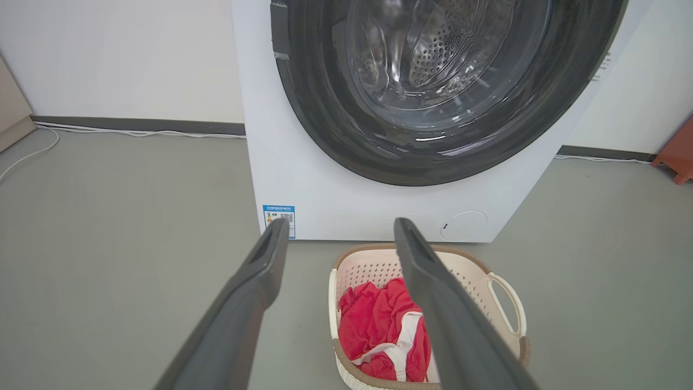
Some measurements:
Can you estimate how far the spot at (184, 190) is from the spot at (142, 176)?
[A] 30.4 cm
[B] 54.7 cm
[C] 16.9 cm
[C]
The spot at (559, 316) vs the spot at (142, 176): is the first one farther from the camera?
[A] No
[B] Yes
[A]
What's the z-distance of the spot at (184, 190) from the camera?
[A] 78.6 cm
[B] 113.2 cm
[A]
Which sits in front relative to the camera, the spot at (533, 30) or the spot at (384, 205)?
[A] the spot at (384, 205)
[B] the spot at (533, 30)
[B]
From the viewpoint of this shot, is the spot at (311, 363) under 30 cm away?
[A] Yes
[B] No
[B]
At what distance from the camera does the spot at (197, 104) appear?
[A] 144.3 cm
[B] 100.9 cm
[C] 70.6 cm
[B]
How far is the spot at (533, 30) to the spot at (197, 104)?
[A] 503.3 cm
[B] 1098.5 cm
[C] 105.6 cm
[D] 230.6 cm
[C]
